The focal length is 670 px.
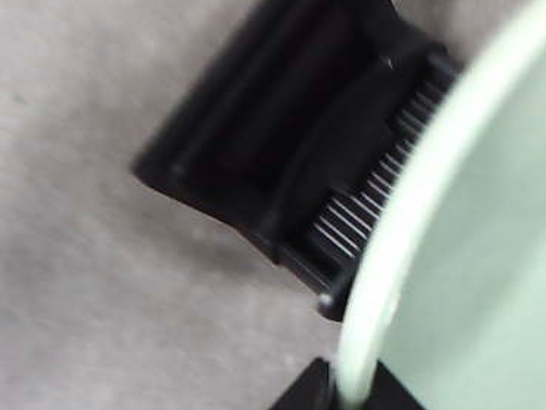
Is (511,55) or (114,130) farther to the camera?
(114,130)

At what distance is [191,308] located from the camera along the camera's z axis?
30.6 centimetres

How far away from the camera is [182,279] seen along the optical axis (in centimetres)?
31.1

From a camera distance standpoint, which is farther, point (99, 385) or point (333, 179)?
point (99, 385)

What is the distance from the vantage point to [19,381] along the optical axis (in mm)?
331

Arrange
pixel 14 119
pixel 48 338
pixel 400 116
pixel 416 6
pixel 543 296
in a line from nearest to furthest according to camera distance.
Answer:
pixel 543 296
pixel 400 116
pixel 416 6
pixel 48 338
pixel 14 119

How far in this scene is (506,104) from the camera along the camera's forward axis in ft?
0.39

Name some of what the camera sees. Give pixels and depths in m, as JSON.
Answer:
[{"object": "rack", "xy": [289, 150], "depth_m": 0.267}]

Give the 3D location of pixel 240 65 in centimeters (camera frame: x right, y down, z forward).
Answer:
(-1.1, -4.7, 23.0)

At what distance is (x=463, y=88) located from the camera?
0.11 metres

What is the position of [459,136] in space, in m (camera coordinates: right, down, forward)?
(0.030, -0.011, 0.107)

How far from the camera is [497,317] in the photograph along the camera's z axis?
0.15m

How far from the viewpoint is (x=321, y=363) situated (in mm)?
118

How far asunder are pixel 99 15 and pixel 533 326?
0.918 ft

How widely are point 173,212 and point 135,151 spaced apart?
38mm

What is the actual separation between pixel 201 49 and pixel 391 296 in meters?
0.25

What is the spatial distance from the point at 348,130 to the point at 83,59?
0.16 metres

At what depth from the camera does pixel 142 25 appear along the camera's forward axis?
0.34 metres
